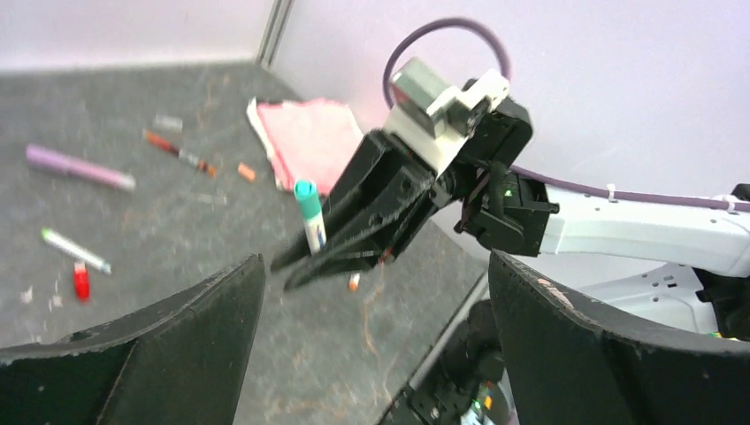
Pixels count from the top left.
Input: Suppose the image is cut down the middle and the two halves trade places. Would the red cap at (x=79, y=269) then sit in the right-hand half?
[A] no [B] yes
Output: [B]
Input: After rotating the image 360 degrees, is the teal pen cap at (x=305, y=190) on the left or right of the red cap at (x=79, y=269)?
[A] right [B] left
Output: [A]
Input: Cutting away the image from the top down, is the red cap at (x=79, y=269) gone before the teal pen cap at (x=305, y=190)?
[A] yes [B] no
Output: [B]
